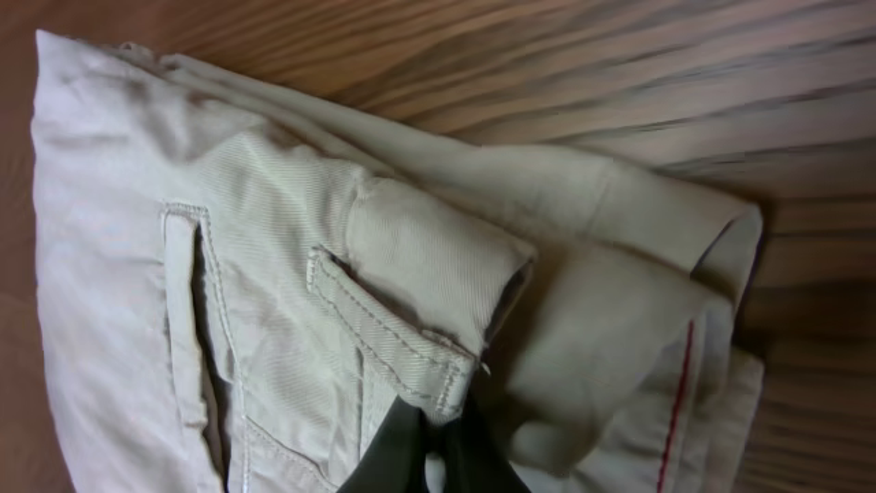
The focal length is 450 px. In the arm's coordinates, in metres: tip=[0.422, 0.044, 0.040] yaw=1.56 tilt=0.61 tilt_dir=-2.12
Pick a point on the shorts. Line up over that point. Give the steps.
Shorts: at (274, 247)
Spot straight below the gripper: (472, 376)
Error right in the picture ≈ -0.061 m
Error up in the picture ≈ 0.028 m
Picture right, in the arm's axes = (cos(yaw), sin(yaw)) = (cos(1.56), sin(1.56)) = (0.011, 1.000)
Picture up, in the arm's axes = (-sin(yaw), cos(yaw)) = (-1.000, 0.011)
Move = error right · picture right + error up · picture up = -0.061 · (0.011, 1.000) + 0.028 · (-1.000, 0.011) = (-0.029, -0.061) m
Goal = tip + move = (0.422, 0.044) + (-0.029, -0.061) = (0.393, -0.017) m
Distance to move = √((-0.029)² + (-0.061)²) = 0.068 m
Lined up before moving (within 0.02 m)? 0.068 ≥ 0.02, so no
